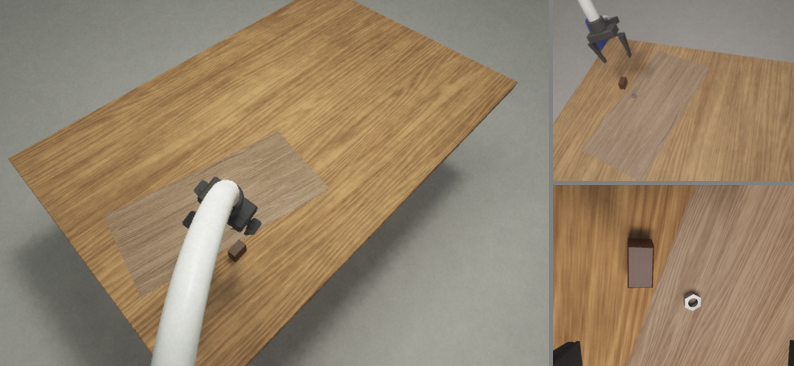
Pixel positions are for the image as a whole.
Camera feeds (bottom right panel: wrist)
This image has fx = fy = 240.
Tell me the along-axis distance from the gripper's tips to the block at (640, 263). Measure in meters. Approx. 0.116 meters.
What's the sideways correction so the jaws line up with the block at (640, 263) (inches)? 2.0 inches to the left.
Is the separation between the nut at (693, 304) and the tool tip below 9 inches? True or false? True.
